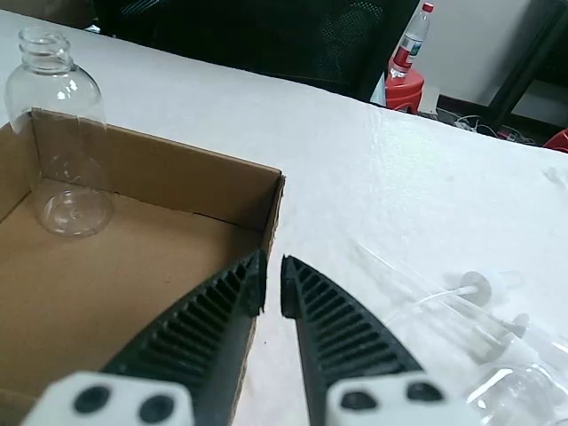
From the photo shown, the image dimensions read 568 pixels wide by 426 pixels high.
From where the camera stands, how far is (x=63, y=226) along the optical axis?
0.235 meters

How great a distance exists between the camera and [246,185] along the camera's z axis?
0.247 m

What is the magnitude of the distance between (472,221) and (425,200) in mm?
41

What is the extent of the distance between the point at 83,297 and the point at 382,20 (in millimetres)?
417

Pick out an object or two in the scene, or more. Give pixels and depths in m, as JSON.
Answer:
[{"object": "bottle", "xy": [58, 134], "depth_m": 0.196}, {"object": "box wall", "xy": [177, 173], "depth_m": 0.250}]

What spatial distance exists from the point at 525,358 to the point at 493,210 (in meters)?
0.147

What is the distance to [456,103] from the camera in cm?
162.1

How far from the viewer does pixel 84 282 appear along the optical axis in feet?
0.725

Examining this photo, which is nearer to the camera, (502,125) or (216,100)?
(216,100)

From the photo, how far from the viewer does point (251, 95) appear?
425 millimetres

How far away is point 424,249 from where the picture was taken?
30.3 centimetres

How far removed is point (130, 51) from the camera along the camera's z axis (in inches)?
17.53

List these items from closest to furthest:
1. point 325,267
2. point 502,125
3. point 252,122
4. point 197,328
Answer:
point 197,328 < point 325,267 < point 252,122 < point 502,125

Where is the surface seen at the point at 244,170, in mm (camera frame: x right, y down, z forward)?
(-21, -22, 240)

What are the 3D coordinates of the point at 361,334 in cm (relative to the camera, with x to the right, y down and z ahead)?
(1.9, 3.0, 9.5)

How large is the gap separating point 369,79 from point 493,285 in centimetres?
31.2

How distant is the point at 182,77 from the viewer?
425 mm

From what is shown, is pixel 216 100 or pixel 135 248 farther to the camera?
pixel 216 100
